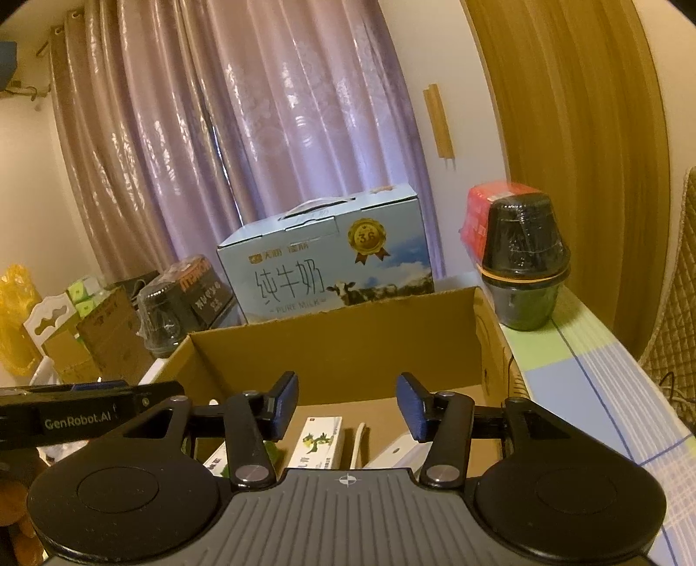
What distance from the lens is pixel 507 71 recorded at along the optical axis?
1.357 feet

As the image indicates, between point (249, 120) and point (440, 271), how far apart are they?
43.28 inches

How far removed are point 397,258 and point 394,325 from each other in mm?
119

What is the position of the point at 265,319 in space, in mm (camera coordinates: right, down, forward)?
(-118, 31, 459)

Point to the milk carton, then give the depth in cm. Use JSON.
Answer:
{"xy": [326, 265], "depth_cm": 41.4}

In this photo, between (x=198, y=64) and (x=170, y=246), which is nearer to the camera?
(x=198, y=64)

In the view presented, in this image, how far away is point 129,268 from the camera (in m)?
1.492

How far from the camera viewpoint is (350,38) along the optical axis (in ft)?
3.332

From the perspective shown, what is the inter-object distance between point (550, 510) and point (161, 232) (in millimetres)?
1631

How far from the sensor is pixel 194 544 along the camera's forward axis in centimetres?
3.5

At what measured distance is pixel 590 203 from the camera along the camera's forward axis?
0.507 metres

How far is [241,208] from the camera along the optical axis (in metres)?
1.320

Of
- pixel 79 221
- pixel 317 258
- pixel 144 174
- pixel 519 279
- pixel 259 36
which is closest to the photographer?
pixel 519 279

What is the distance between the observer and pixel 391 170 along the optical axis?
1.250m

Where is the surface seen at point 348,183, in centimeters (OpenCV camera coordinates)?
(0.9, -48.1, 129.7)

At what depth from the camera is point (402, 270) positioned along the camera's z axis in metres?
0.409

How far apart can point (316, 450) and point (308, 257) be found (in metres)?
0.237

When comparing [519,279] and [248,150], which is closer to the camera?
[519,279]
